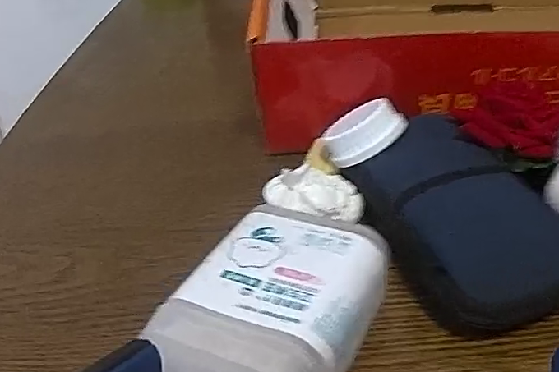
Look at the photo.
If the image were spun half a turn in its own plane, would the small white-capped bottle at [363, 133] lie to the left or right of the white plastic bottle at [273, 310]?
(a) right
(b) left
(b)

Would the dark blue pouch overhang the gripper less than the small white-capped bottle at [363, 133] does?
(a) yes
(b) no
(b)

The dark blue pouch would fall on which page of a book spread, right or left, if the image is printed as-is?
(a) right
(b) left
(a)

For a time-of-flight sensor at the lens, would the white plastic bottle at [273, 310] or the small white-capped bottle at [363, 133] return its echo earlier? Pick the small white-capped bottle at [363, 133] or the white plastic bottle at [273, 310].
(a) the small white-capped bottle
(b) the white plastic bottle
(b)

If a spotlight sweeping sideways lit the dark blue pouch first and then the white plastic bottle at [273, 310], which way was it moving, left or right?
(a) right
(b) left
(b)

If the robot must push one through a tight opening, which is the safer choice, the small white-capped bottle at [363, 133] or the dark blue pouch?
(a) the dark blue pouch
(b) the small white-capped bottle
(b)

